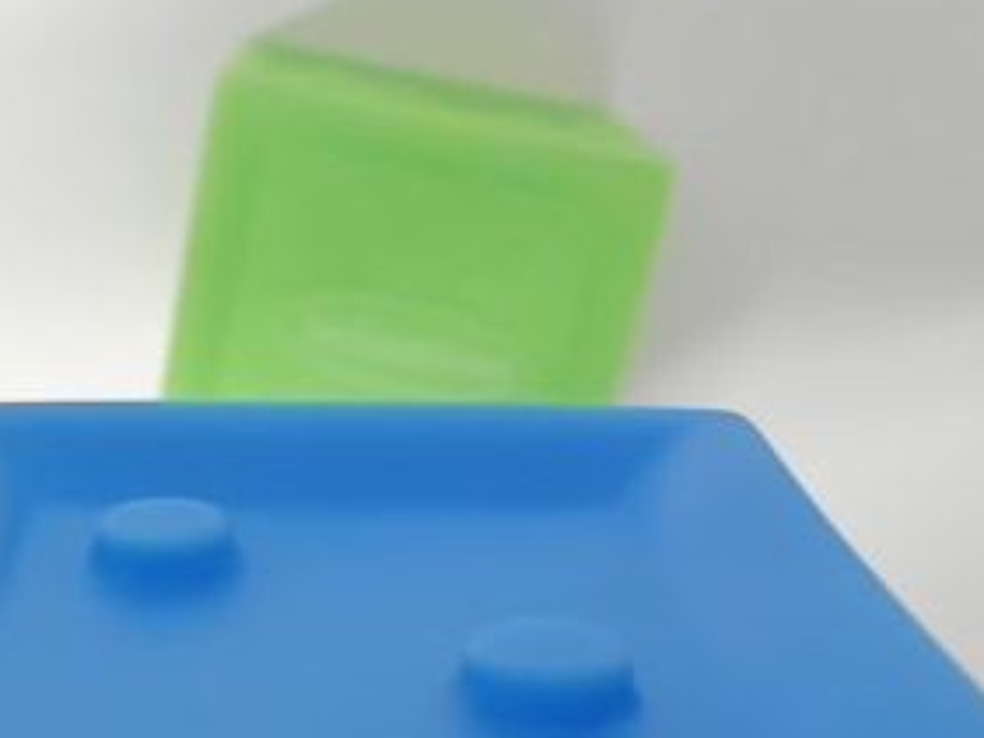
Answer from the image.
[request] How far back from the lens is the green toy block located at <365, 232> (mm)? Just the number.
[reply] 204
